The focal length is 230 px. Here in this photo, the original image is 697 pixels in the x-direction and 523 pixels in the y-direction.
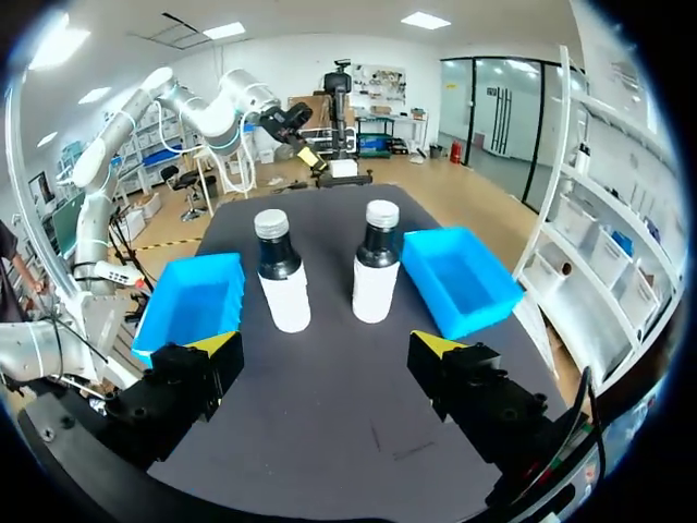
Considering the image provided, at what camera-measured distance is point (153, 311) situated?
0.990 ft

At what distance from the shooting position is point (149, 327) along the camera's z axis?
282 mm

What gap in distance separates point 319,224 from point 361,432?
1.658ft

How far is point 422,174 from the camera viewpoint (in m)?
3.21

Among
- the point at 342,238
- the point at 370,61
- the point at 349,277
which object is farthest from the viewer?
the point at 370,61

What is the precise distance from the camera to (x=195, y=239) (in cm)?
195.7

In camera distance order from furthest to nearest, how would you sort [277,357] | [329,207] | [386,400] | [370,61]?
[370,61], [329,207], [277,357], [386,400]

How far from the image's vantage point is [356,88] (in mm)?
3618

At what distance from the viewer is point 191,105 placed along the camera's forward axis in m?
0.49

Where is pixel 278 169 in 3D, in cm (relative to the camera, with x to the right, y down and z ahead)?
(-91.6, -137.3, 344.5)

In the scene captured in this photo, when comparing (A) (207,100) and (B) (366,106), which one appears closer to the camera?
(A) (207,100)

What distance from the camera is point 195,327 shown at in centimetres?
35.2

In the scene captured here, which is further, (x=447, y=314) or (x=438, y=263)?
(x=438, y=263)

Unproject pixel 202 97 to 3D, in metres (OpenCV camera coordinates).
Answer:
(-2.464, -2.913, 2.975)

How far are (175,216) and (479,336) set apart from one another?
10.185 ft

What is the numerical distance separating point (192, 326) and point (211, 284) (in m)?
0.11

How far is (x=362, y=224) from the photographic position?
622mm

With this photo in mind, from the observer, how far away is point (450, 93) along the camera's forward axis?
3534mm

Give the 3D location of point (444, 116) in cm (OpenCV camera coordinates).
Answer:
(240.4, -305.5, 397.3)

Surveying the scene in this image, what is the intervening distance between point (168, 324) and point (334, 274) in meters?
0.36

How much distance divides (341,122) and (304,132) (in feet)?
4.79

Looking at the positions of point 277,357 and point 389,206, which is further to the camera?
point 277,357

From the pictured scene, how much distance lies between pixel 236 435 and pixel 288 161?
160.62 inches
